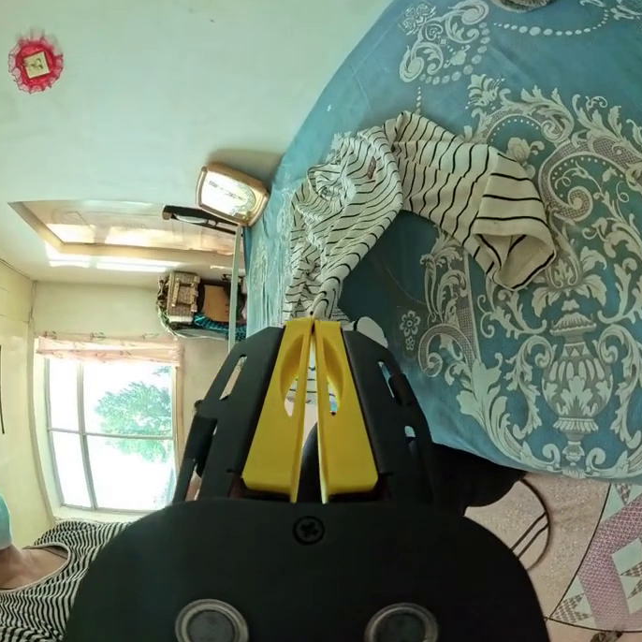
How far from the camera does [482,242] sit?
26.3 cm

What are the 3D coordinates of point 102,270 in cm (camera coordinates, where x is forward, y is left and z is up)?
(254.4, 270.8, 64.6)

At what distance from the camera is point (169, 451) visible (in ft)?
10.487

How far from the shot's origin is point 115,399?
2929mm

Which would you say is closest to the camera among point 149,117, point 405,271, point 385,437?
point 385,437

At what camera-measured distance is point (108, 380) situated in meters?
2.895

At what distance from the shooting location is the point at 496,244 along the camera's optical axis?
0.244 meters

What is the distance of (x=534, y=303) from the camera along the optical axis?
8.67 inches

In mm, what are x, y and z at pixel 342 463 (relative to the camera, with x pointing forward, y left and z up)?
(63, -6, -37)

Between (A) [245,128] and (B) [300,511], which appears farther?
(A) [245,128]

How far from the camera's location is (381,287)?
454mm

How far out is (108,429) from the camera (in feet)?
9.348

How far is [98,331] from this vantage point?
2748 millimetres

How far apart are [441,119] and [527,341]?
1.168ft

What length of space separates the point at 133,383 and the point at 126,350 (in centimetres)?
51.2

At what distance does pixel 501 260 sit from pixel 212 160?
4.271ft

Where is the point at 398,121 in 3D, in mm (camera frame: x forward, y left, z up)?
(395, -147, 367)

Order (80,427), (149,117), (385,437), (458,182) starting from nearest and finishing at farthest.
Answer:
(385,437) → (458,182) → (149,117) → (80,427)

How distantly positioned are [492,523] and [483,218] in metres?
0.979

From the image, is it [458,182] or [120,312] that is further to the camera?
[120,312]

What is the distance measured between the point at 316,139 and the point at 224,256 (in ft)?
6.584

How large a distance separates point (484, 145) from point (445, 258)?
159 mm

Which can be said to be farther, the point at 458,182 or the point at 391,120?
the point at 391,120
